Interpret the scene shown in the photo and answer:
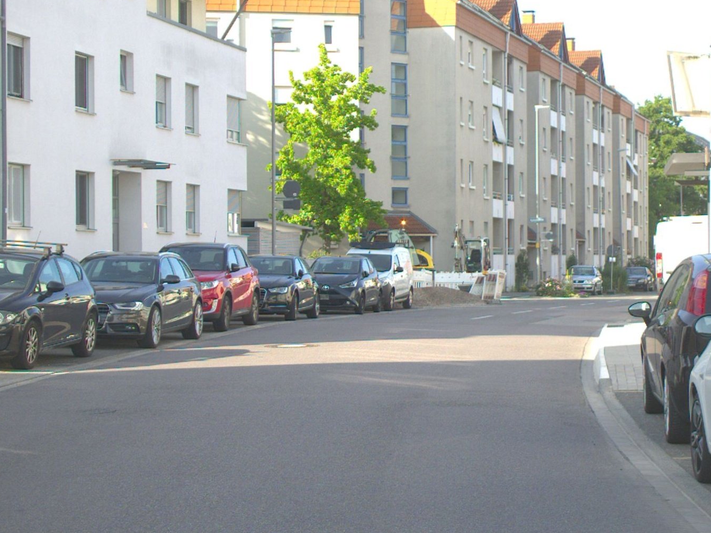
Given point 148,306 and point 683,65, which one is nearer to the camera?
point 683,65

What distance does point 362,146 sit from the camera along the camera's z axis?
7230cm

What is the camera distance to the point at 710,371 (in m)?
11.6

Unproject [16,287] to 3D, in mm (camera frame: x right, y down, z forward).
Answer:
(-4225, 256, 22569)

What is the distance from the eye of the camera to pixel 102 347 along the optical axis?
24861 millimetres

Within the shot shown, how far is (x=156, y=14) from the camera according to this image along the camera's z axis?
151 feet

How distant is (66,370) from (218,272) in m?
10.7

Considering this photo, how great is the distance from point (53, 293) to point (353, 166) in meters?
51.1

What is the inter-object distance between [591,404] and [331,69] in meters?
55.9

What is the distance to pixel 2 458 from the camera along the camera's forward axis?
1277cm

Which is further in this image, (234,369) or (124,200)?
(124,200)

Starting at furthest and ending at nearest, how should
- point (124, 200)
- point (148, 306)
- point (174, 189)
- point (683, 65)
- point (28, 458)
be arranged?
point (174, 189) > point (124, 200) > point (148, 306) > point (683, 65) > point (28, 458)

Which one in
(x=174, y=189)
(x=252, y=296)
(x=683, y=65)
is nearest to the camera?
(x=683, y=65)

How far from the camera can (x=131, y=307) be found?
2679 cm

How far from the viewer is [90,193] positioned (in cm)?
4181

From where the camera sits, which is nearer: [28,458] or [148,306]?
[28,458]

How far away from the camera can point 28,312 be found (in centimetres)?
2208

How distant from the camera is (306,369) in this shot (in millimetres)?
21692

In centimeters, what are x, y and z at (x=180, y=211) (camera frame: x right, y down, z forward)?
(-465, -145, 4830)

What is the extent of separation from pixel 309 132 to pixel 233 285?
137 ft

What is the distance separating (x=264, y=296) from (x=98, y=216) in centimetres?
926

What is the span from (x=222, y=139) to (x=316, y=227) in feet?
37.7

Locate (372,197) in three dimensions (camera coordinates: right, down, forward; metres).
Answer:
(0.68, -2.75, 72.78)
